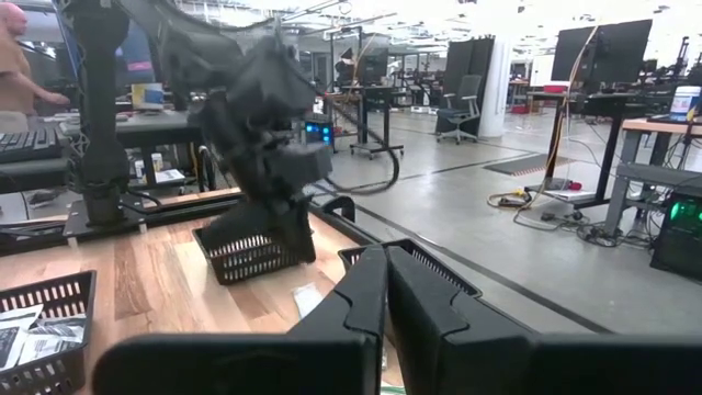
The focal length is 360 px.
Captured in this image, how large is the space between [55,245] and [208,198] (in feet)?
0.921

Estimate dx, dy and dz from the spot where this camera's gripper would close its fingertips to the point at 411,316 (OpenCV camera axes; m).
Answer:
(0.002, 0.006, -0.034)

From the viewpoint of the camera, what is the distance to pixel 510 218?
8.698 feet

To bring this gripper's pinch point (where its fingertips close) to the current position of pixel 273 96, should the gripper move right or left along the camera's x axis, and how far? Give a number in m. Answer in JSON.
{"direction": "left", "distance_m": 0.085}

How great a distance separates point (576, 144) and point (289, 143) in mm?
5140

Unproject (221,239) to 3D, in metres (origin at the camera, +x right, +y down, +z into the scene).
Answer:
(-0.119, 0.035, 0.311)

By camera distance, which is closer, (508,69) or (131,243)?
(131,243)

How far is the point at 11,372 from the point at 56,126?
103.7 centimetres

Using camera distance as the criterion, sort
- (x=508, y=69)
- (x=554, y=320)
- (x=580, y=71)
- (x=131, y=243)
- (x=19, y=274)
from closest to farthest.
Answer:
(x=19, y=274) → (x=131, y=243) → (x=554, y=320) → (x=580, y=71) → (x=508, y=69)

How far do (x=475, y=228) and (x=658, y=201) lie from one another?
1.088 m

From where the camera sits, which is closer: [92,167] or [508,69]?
[92,167]

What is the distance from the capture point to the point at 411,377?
76 mm

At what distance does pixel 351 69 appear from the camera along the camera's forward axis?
390.9 centimetres

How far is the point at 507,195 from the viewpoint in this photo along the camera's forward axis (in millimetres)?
2989

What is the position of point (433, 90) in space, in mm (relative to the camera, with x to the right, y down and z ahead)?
(1127, -1578, 5036)

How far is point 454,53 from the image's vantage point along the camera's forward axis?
465.5 centimetres

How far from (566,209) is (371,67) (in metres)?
2.397

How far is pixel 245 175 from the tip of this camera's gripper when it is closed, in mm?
272

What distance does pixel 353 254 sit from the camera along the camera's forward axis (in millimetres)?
475

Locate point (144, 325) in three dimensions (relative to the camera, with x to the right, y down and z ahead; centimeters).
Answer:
(-25.1, 14.8, 41.4)

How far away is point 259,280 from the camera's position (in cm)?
50.7

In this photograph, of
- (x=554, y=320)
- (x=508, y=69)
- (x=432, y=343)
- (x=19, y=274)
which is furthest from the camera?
(x=508, y=69)

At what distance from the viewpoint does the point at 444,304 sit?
0.221 feet

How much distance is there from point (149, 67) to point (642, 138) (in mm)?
2842

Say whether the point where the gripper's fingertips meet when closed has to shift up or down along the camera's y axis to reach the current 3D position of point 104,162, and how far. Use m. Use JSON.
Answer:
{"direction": "up", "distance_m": 0.082}

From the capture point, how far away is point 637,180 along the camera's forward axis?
2024 mm

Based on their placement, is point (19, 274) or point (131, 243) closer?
point (19, 274)
